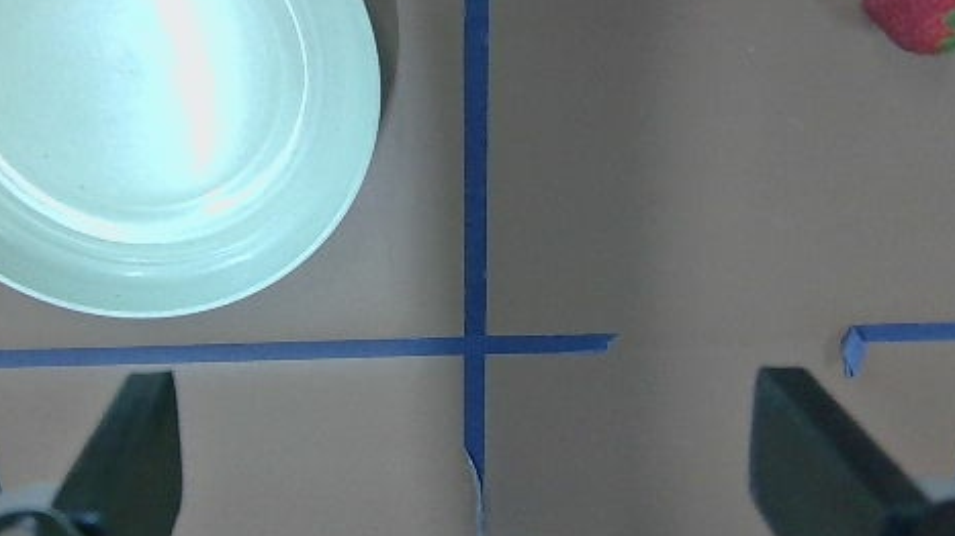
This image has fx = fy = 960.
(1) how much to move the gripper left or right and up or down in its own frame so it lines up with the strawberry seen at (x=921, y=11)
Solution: right: 17.2cm, up: 5.3cm
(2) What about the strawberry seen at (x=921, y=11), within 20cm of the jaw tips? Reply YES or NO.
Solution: NO
